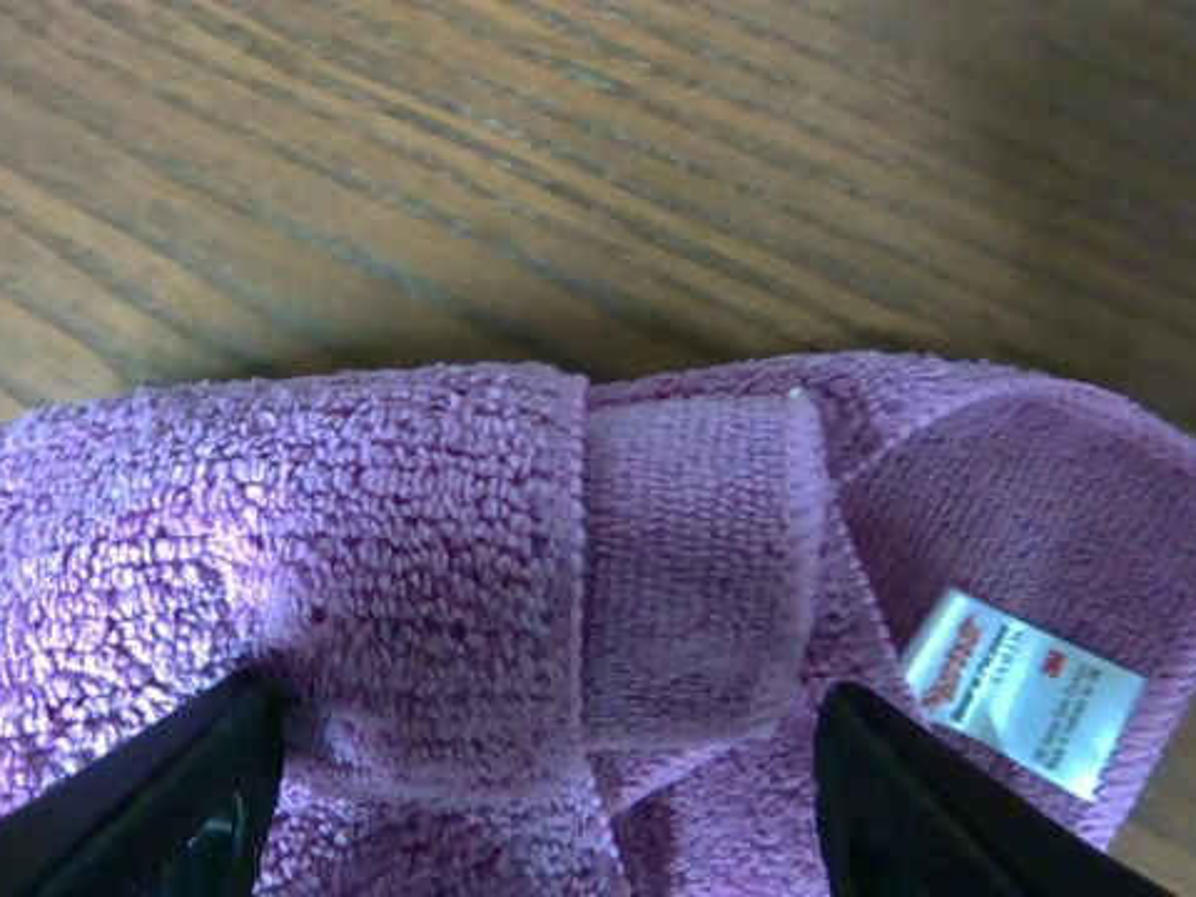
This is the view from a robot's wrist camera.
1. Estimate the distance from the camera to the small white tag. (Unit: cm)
11.9 centimetres.
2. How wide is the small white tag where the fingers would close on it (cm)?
1.9 centimetres.
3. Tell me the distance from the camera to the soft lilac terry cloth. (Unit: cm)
9.8 centimetres.
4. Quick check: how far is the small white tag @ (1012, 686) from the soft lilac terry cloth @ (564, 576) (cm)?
7.3 centimetres.
